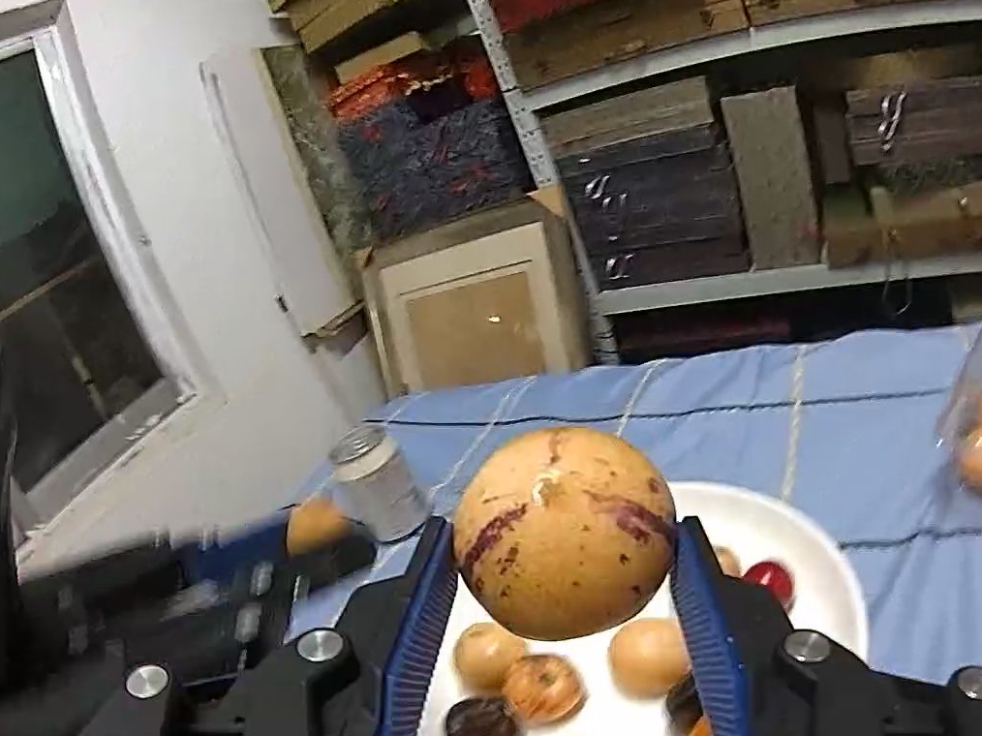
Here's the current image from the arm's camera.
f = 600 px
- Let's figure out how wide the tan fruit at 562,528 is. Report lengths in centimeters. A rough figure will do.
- Looks like 4 cm.
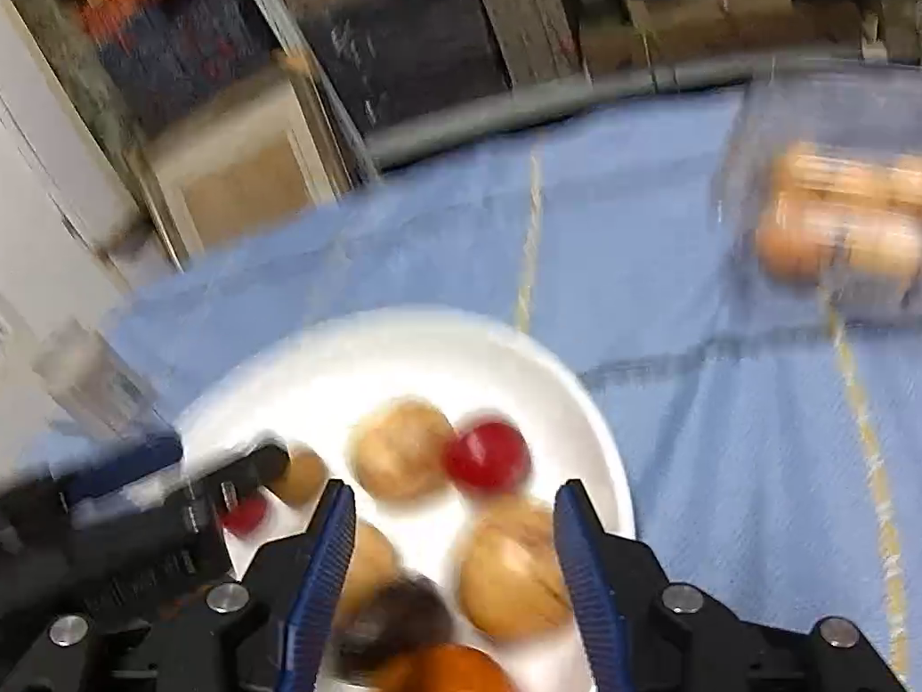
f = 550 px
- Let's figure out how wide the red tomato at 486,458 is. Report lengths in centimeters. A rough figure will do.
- Looks like 3 cm.
